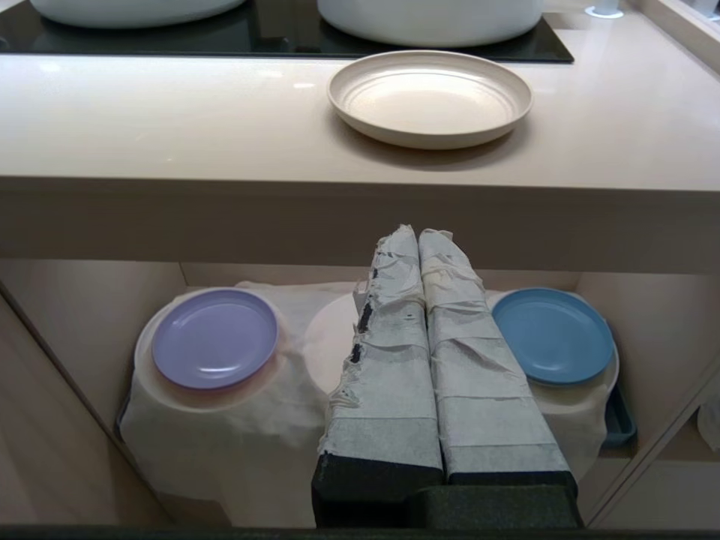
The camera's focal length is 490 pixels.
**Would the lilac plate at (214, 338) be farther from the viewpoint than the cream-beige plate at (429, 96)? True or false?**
True

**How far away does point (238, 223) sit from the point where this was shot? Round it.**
44 centimetres, roughly.

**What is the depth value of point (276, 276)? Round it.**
95 centimetres.

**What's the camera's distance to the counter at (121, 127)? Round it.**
Roughly 48 centimetres.

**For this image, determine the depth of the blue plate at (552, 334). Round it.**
Roughly 81 centimetres from the viewpoint.

